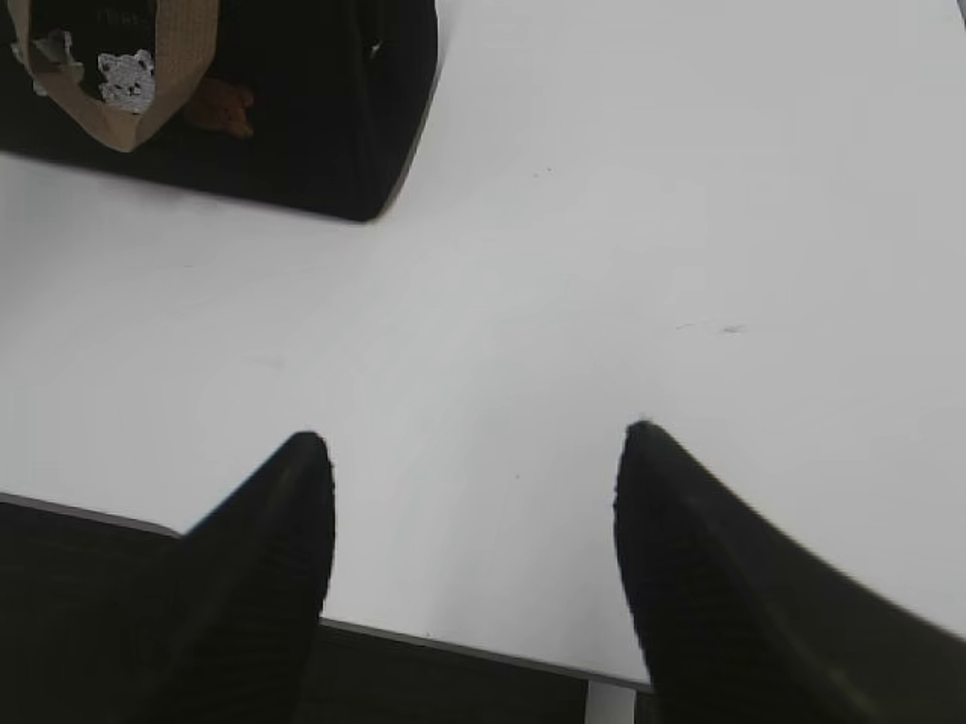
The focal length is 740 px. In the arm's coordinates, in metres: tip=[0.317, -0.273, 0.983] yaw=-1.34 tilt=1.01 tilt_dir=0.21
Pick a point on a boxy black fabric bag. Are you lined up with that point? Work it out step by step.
Boxy black fabric bag: at (323, 82)
Spot straight below the gripper: (457, 682)
Error right in the image ~ -0.064 m
Error up in the image ~ 0.248 m
Image right, in the arm's axes = (cos(yaw), sin(yaw)) = (cos(-1.34), sin(-1.34)) = (0.229, -0.973)
Image up, in the arm's axes = (-sin(yaw), cos(yaw)) = (0.973, 0.229)
Move = error right * image right + error up * image up = -0.064 * (0.229, -0.973) + 0.248 * (0.973, 0.229) = (0.227, 0.119) m
Goal = tip + move = (0.317, -0.273) + (0.227, 0.119) = (0.544, -0.154) m
Length of the move = sqrt(0.227**2 + 0.119**2) = 0.256 m
Lined up (within 0.02 m)? 0.256 >= 0.02, so no
